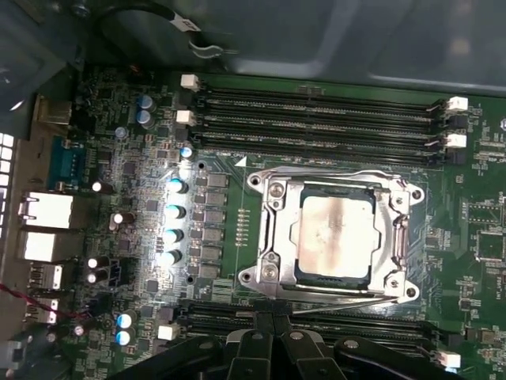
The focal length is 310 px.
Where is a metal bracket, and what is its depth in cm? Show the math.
Position in the image: (273, 238)
Endpoints: (259, 232), (408, 242)
Size in the image = sqrt((408 - 259)^2 + (242 - 232)^2) = 149 px
Real size: about 8.5 cm
Depth = focal length * real size / size in the image = 310 * 8.5 / 149 = 17.7 cm
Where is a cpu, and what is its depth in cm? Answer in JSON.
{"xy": [336, 234], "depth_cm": 17.5}
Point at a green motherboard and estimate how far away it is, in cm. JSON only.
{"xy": [482, 199], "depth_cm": 18.3}
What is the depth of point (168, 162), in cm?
18.7
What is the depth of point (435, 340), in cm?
16.7
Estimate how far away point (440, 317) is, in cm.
17.9
